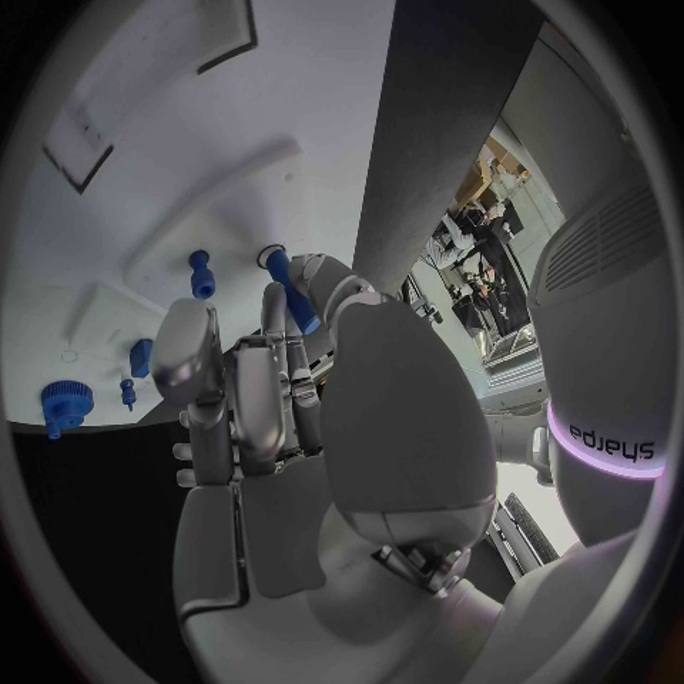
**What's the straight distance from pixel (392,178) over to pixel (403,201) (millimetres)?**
44 mm

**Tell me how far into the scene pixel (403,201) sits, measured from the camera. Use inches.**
6.9 in

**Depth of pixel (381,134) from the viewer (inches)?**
3.8 in

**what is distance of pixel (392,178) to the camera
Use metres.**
0.139 m

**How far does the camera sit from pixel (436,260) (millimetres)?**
2167 mm

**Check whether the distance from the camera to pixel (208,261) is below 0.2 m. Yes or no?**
yes

